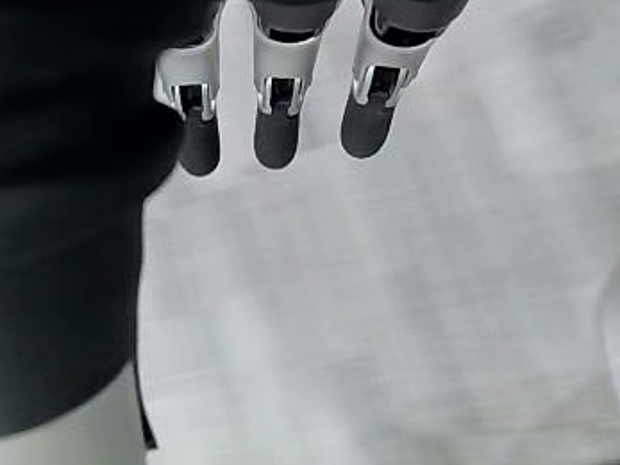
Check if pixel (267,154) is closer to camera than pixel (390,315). Yes
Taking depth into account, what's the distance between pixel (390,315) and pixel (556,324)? About 15.5 cm
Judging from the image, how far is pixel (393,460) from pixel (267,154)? About 49.1 cm
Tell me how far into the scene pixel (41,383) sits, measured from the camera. About 6.4 cm
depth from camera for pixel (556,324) About 55.5 cm
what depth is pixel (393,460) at About 59.8 cm
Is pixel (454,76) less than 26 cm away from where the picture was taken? No
